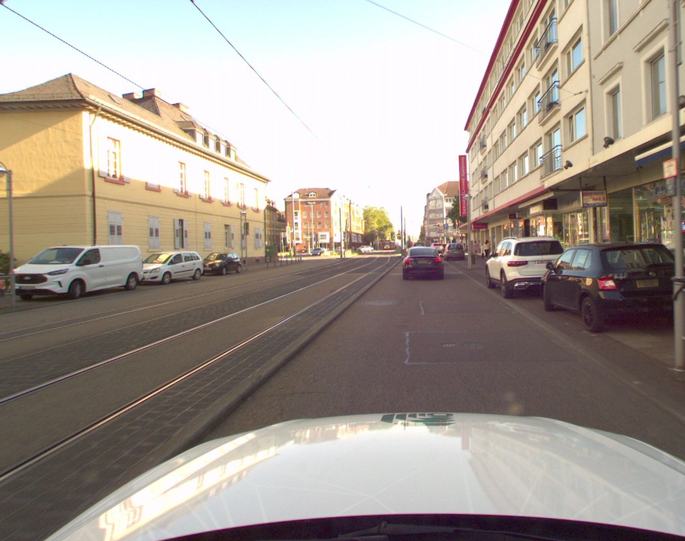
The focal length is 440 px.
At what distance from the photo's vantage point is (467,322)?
27.2 feet

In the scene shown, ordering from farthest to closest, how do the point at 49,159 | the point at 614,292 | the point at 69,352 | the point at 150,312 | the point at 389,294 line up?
the point at 49,159
the point at 389,294
the point at 150,312
the point at 69,352
the point at 614,292

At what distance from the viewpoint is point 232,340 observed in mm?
7350

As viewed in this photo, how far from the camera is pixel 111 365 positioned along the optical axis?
6.31 metres

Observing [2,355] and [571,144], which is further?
[571,144]

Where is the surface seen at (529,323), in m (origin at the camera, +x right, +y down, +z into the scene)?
(3.57, 1.00, 7.99)

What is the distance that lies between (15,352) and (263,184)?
4265 centimetres

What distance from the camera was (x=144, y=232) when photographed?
28887 millimetres

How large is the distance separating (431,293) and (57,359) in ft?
31.1

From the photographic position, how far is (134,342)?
762 centimetres

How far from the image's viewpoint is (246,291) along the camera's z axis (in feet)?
51.8

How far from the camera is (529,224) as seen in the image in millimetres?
25717

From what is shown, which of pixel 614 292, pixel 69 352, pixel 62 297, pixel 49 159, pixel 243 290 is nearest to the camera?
pixel 614 292

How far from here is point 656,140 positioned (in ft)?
25.6

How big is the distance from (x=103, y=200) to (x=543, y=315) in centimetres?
2398

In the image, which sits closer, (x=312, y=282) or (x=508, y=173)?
(x=312, y=282)

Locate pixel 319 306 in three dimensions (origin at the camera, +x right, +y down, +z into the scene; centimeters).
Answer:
(-46, 84, 1085)

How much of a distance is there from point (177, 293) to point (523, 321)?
13706 millimetres

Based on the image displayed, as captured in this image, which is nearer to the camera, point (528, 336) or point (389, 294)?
point (528, 336)

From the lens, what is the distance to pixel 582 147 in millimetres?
15652

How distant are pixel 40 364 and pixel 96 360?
2.05 ft

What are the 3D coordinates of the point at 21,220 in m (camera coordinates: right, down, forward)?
(-15.63, -2.55, 24.75)

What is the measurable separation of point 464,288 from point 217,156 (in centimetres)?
2803
